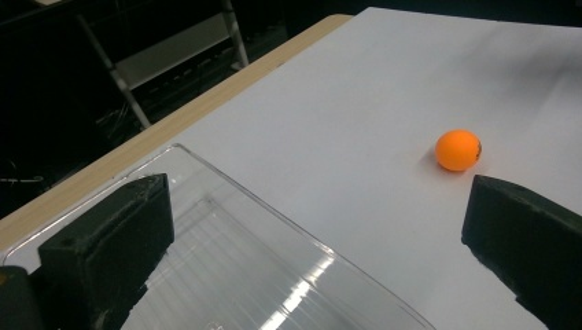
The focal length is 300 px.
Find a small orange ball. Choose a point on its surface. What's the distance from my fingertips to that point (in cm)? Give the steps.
Where the fingertips would meet: pixel (316, 185), depth ~ 11.4 cm
Small orange ball: pixel (457, 149), depth ~ 27.9 cm
Ahead = object depth - fingertip depth = 27.9 - 11.4 = 16.5 cm
Right of the fingertips ~ 14.7 cm
Down from the fingertips ~ -2.3 cm
Straight-line distance = sqrt(ahead**2 + right**2 + down**2) = sqrt(16.5**2 + 14.7**2 + (-2.3)**2) = 22.2 cm
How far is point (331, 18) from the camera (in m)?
0.69
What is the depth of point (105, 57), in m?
1.38
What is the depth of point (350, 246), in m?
0.27
